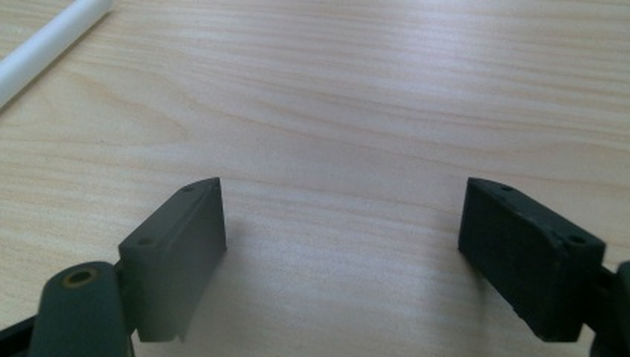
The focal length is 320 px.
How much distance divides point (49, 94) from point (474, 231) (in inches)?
6.68

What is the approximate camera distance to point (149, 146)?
123 mm

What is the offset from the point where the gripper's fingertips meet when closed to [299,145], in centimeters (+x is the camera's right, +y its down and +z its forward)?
(-1.5, -1.9, 1.1)

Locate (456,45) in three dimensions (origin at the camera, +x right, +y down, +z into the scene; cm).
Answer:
(6.7, -6.2, 15.0)

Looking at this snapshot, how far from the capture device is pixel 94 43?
0.496 feet

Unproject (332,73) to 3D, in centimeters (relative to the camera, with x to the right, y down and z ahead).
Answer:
(0.8, -4.6, 14.2)

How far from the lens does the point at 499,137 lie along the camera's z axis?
0.12m

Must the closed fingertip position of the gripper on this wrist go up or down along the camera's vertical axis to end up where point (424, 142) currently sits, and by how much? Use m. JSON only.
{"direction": "up", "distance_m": 0.020}

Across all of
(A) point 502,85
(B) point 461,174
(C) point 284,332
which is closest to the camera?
(C) point 284,332

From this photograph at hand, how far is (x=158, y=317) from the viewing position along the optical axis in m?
0.06

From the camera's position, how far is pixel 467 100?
13.4 centimetres

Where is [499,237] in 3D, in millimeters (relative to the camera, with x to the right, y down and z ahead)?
(43, 14, 75)

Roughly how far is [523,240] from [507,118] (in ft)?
0.26

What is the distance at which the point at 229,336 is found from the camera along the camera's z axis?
91 millimetres

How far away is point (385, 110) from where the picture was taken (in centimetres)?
13.1

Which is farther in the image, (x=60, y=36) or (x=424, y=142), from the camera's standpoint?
(x=60, y=36)

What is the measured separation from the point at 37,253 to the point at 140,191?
0.04 meters

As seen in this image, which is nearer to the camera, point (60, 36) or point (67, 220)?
point (67, 220)

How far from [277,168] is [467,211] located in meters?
0.06

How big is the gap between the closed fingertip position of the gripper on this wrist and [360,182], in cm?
1.0

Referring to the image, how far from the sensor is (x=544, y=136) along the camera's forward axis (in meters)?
0.13

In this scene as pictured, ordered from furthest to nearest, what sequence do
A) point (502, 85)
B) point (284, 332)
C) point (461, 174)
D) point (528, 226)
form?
point (502, 85) → point (461, 174) → point (284, 332) → point (528, 226)

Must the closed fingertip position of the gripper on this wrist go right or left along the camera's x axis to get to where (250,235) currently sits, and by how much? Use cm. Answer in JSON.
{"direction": "left", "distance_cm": 3.0}

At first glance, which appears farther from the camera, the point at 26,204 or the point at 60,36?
the point at 60,36

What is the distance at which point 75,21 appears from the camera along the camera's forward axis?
15.0cm

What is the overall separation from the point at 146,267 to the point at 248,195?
55 millimetres

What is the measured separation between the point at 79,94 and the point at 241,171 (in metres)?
0.08
